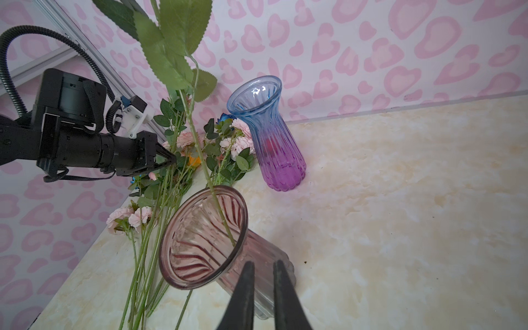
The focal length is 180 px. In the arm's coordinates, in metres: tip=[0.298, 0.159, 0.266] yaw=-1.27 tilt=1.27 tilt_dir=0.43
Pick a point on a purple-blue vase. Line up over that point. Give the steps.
Purple-blue vase: at (285, 175)
Where the gripper would land: (325, 327)
Gap right in the picture ≈ -0.022 m
Gap up in the picture ≈ 0.228 m
Picture right, in the arm's axes = (cos(yaw), sin(yaw)) = (cos(-1.27), sin(-1.27)) = (0.296, -0.955)
Picture up, in the arm's axes = (-sin(yaw), cos(yaw)) = (0.955, 0.296)
Move = gap right * picture right + gap up * picture up = -0.022 * (0.296, -0.955) + 0.228 * (0.955, 0.296) = (0.211, 0.088) m
New position = tip + move = (0.298, 0.159) + (0.211, 0.088) = (0.509, 0.247) m
Length of the move = sqrt(0.211^2 + 0.088^2) = 0.229 m
Lined up to begin with (within 0.02 m)? 0.229 >= 0.02, so no
